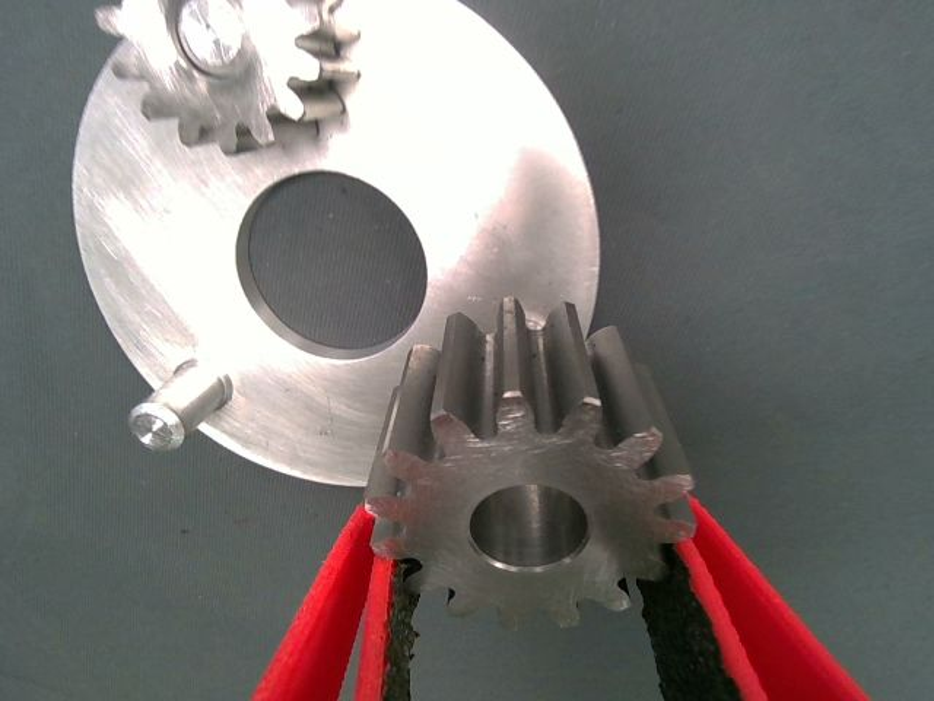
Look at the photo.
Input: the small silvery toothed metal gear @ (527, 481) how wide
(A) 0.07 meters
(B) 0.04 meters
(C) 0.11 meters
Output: B
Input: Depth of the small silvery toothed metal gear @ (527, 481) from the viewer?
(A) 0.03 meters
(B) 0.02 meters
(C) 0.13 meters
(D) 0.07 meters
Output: D
